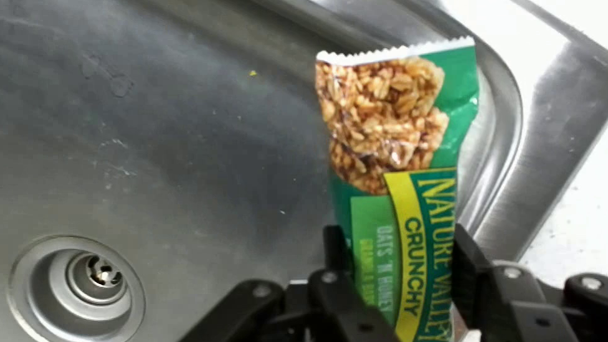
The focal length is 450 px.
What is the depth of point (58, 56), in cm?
31.6
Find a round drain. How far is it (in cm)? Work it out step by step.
Position in the image: (75, 292)
Opposite edges: (10, 282), (143, 309)
Span in pixels = √((143 - 10)² + (309 - 282)²) = 136 px
Physical span ≈ 11.4 cm
Depth = focal length × physical span / span in pixels = 450 × 11.4 / 136 = 37.7 cm
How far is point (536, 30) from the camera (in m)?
0.188
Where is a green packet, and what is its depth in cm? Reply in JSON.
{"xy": [399, 91], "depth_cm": 13.4}
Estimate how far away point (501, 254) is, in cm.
22.3
